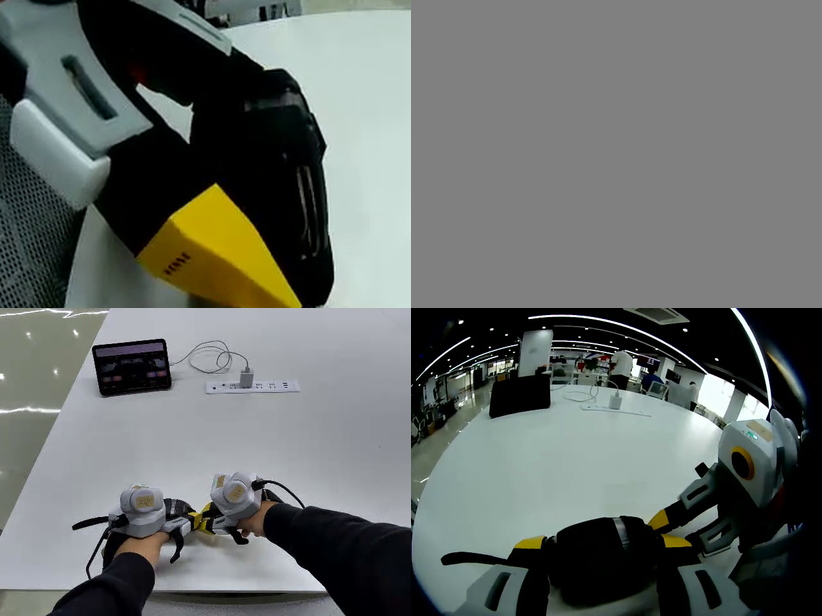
Which of the spot at pixel column 87, row 246 and the spot at pixel column 79, row 84 is at the front, depth-wise?
(A) the spot at pixel column 87, row 246 (B) the spot at pixel column 79, row 84
Answer: (B) the spot at pixel column 79, row 84
does the spot at pixel column 340, row 173 sit closer to the lens than the spot at pixel column 34, row 185 does
(A) Yes (B) No
Answer: (A) Yes
The spot at pixel column 133, row 271 is how far from the camera?
(A) 6.5 centimeters (B) 4.1 centimeters (C) 15.9 centimeters (D) 10.2 centimeters
Answer: (C) 15.9 centimeters
Distance of the spot at pixel column 284, row 6 from the lens?
(A) 156.9 centimeters (B) 82.4 centimeters (C) 22.7 centimeters (D) 43.2 centimeters
Answer: (B) 82.4 centimeters
Depth estimate for the spot at pixel column 306, row 240, please.
(A) 8.8 centimeters (B) 4.1 centimeters
Answer: (A) 8.8 centimeters
Compute the norm of the vector from the spot at pixel column 34, row 185 to the spot at pixel column 133, row 271.
(A) 7.9 centimeters (B) 5.5 centimeters (C) 16.1 centimeters (D) 11.2 centimeters
Answer: (D) 11.2 centimeters
How much distance lies between the spot at pixel column 284, row 6 and the spot at pixel column 306, row 240, point to point?
(A) 19.0 centimeters (B) 41.4 centimeters (C) 89.9 centimeters
Answer: (C) 89.9 centimeters
